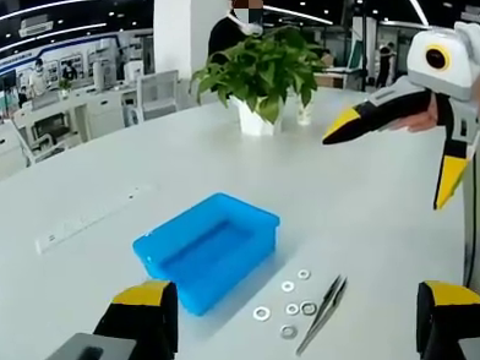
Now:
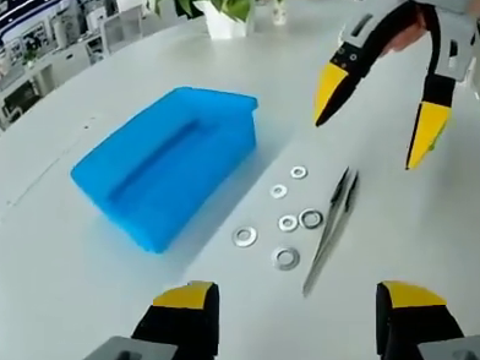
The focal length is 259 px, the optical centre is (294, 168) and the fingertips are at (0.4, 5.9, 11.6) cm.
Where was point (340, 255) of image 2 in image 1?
[326, 333]
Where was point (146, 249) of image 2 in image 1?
[189, 311]
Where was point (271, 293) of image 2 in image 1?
[275, 355]
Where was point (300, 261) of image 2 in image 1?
[297, 335]
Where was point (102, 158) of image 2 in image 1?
[156, 237]
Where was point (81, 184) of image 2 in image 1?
[139, 254]
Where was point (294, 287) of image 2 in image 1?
[291, 350]
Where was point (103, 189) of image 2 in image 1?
[156, 259]
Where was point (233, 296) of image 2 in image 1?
[249, 351]
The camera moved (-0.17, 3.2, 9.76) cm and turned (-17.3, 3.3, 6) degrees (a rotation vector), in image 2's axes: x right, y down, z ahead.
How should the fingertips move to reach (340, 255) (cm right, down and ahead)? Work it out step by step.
Same point in image 1: (326, 333)
Lens distortion: too large to triangulate
Estimated depth ≈ 17.4 cm
Right of the camera ≈ 3.2 cm
Down from the camera ≈ 6.2 cm
From the fingertips = (right, down, depth) − fingertips = (3.2, 6.2, 17.4) − (0.4, 5.9, 11.6) = (2.8, 0.3, 5.8) cm
Between the fingers? no
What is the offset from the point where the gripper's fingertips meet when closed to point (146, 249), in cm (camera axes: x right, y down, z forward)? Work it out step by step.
Same point in image 1: (189, 311)
Lens distortion: too large to triangulate
Estimated depth ≈ 17.1 cm
Right of the camera ≈ -11.6 cm
Down from the camera ≈ 6.3 cm
From the fingertips = (right, down, depth) − fingertips = (-11.6, 6.3, 17.1) − (0.4, 5.9, 11.6) = (-12.0, 0.4, 5.5) cm
Between the fingers? no
